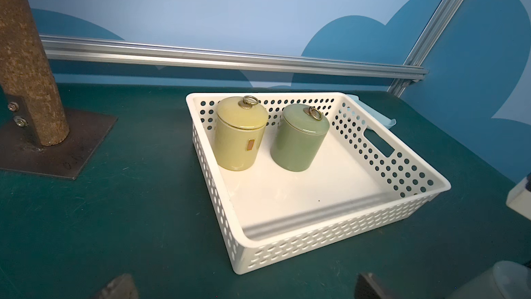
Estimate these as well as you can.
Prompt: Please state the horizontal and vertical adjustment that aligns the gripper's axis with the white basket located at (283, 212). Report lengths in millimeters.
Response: Right: 54 mm, down: 138 mm

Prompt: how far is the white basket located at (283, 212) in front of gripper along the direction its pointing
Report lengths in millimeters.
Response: Approximately 192 mm

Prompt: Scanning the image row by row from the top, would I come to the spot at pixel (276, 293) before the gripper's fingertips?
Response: No

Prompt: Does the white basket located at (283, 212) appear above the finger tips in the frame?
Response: Yes

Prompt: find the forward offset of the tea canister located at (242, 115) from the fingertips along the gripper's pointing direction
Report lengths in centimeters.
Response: Approximately 25 cm

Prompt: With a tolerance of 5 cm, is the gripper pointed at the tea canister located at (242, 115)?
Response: Yes

